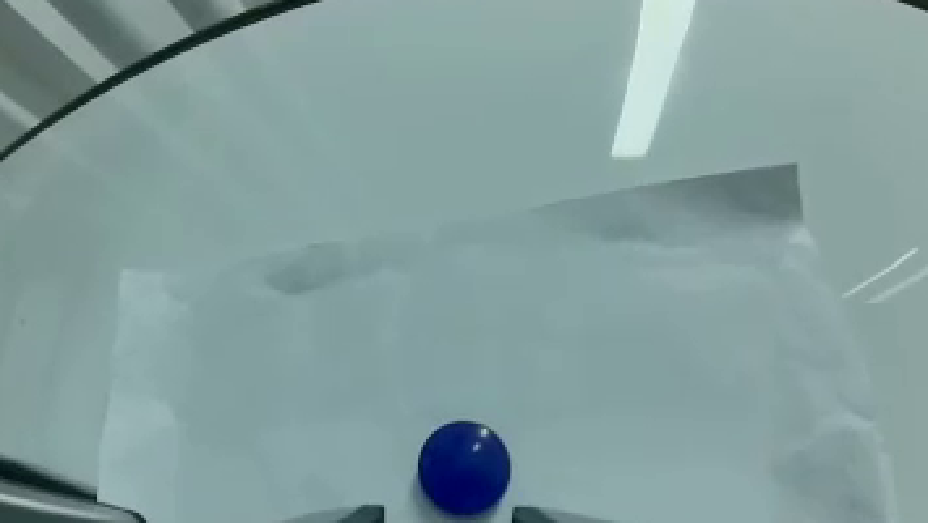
<question>would the magnet @ (464,466) be more than 0.01 metres across</question>
<answer>Yep.</answer>
<question>How far into the scene is the magnet @ (464,466), counting from the camera? Answer in a sentence.</question>
<answer>I'd say 0.113 metres.</answer>
